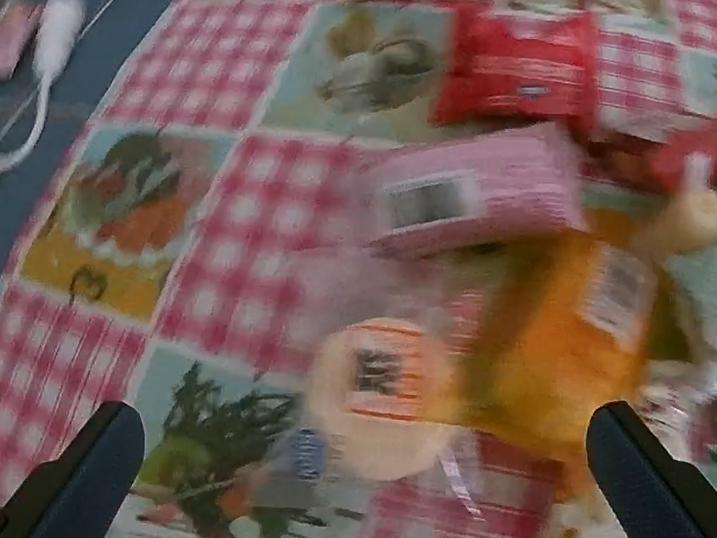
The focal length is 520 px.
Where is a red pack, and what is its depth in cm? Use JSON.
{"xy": [523, 66], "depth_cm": 23.4}
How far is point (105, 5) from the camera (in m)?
0.41
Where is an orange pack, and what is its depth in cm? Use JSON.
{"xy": [561, 352], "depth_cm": 14.8}
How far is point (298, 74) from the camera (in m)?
0.30
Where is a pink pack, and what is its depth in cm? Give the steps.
Pixel: (468, 195)
Endpoints: (463, 139), (480, 243)
Size in the image = sqrt((480 - 463)**2 + (243 - 139)**2) = 105 px
Actual size ~ 4.4 cm
Distance from the camera = focal length * actual size / size in the image = 520 * 4.4 / 105 = 21.8 cm
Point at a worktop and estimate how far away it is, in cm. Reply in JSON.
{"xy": [229, 267], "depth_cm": 24.7}
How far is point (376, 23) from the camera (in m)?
0.32
